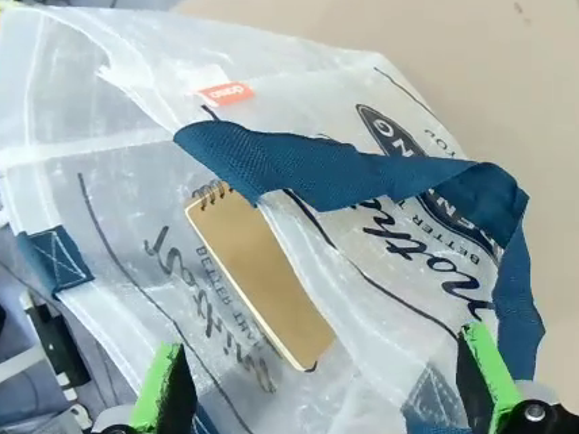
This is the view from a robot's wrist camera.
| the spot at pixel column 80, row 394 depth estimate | 188.0 centimetres |
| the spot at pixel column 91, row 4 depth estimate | 153.6 centimetres |
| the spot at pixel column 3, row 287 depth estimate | 192.9 centimetres |
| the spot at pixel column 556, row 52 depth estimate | 36.3 centimetres |
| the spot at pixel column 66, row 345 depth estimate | 180.9 centimetres |
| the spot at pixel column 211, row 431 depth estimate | 22.4 centimetres |
